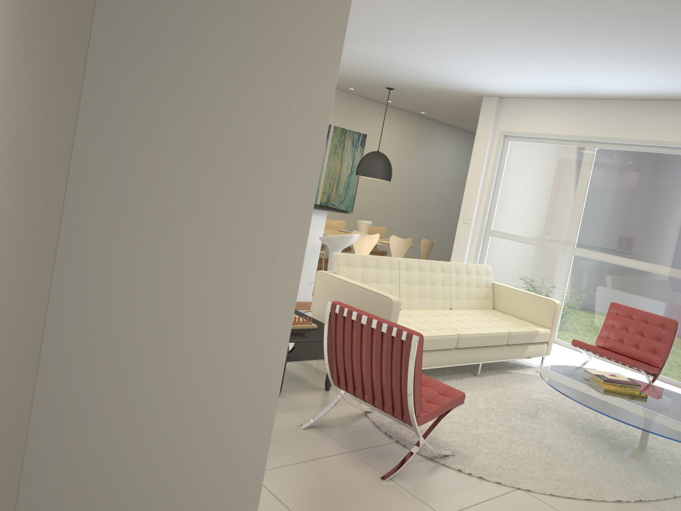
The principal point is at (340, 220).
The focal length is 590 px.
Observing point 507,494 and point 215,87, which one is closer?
point 215,87

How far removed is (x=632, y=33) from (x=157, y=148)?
4562 millimetres

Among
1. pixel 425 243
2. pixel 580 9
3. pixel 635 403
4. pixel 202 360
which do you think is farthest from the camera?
pixel 425 243

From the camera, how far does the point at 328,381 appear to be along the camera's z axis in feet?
14.3

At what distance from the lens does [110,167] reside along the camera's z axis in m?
1.59

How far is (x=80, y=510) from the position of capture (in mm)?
1698

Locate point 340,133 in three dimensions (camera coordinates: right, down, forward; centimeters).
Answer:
(-1, -160, 1077)

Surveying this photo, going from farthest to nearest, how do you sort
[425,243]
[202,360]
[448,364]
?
[425,243] > [448,364] > [202,360]

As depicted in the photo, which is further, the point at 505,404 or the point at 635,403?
the point at 505,404

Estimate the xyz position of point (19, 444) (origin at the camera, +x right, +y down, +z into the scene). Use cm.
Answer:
(-88, 61, 161)

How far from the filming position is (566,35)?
17.2 feet

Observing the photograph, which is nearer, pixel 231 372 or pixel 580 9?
pixel 231 372

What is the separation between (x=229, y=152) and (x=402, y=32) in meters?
4.78

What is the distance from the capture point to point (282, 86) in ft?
6.21

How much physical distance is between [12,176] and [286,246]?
943 millimetres

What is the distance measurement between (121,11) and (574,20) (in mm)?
4286

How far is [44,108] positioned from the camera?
1.75 metres

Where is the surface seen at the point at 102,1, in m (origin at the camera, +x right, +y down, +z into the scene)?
(-0.61, -0.56, 1.51)

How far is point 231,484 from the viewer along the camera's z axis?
6.66 ft

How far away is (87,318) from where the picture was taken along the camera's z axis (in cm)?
162

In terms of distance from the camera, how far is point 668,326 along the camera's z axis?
19.2ft

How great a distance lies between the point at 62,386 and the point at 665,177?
702cm

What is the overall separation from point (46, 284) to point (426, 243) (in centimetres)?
831
